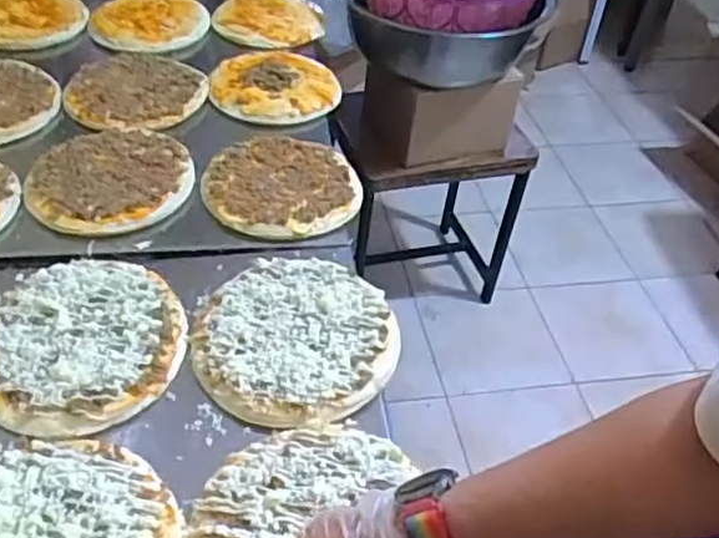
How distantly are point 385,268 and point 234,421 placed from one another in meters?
1.214

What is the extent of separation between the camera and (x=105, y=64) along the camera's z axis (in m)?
1.132

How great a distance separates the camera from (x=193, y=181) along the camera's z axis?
0.918 meters

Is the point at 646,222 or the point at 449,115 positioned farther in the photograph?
the point at 646,222

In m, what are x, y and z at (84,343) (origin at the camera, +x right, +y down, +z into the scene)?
(-0.270, 0.073, 0.694)

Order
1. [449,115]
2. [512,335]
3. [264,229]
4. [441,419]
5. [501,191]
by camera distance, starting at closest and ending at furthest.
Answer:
1. [264,229]
2. [449,115]
3. [441,419]
4. [512,335]
5. [501,191]

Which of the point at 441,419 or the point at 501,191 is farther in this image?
the point at 501,191

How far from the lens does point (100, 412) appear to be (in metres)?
0.655

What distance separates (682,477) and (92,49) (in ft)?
3.724

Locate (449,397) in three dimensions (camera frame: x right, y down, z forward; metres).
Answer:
(0.205, 0.295, 1.663)

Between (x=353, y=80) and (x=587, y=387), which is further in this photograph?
(x=353, y=80)

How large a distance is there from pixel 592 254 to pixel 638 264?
0.132m

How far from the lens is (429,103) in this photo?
1.373 meters

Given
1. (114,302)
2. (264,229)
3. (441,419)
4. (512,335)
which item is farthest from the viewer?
(512,335)

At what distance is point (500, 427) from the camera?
1654mm

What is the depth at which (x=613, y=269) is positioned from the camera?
2.051 metres

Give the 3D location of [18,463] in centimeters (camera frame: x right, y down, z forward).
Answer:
(-29.1, 16.6, 60.5)

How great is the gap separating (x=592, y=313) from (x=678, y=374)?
0.816 feet

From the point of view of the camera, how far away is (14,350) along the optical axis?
689 mm

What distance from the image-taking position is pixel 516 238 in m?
2.070

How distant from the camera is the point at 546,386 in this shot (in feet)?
5.550

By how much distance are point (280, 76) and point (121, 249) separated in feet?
1.372

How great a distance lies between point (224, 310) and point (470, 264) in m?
1.265
